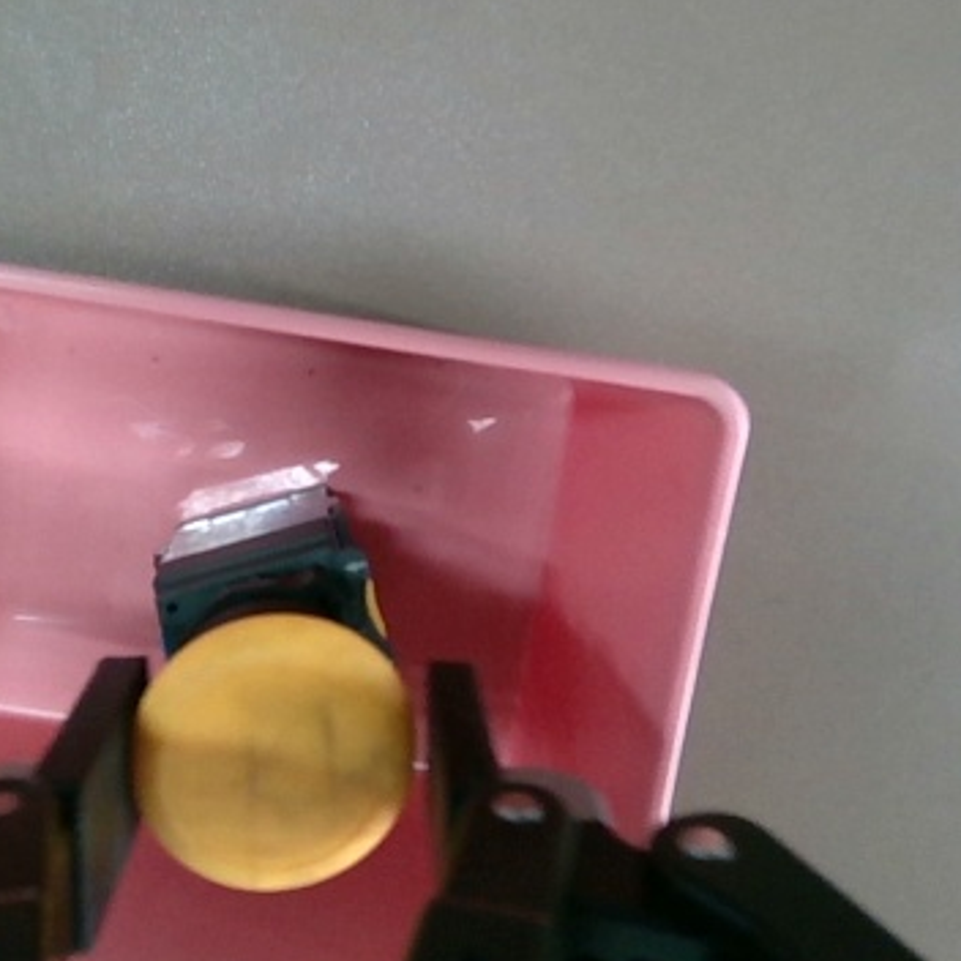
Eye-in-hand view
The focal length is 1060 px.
Sweeping your eyes across from the right edge, would the yellow button @ (277,724) be seen after or before the midpoint?
after

Which image half, left or right, should the arm drop a lid in so it is on the other side from the yellow button @ (277,724)?
right

